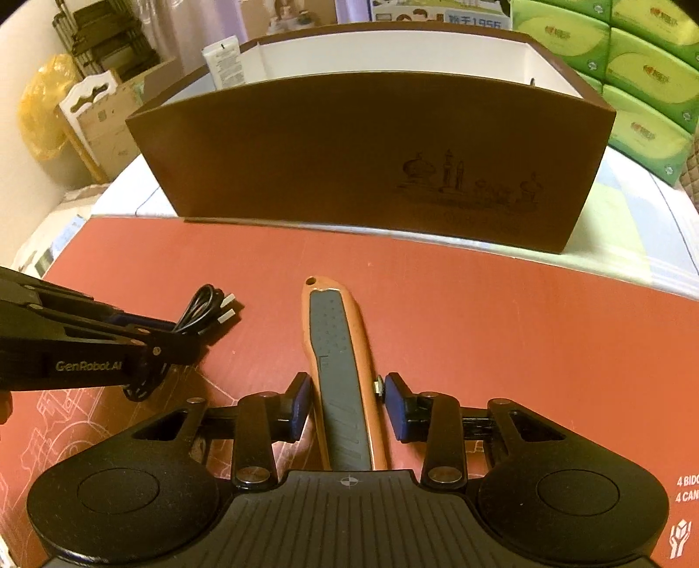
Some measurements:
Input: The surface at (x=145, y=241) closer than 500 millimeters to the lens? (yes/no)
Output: yes
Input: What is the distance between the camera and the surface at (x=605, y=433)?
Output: 132 millimeters
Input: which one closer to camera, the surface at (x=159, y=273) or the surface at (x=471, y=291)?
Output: the surface at (x=471, y=291)
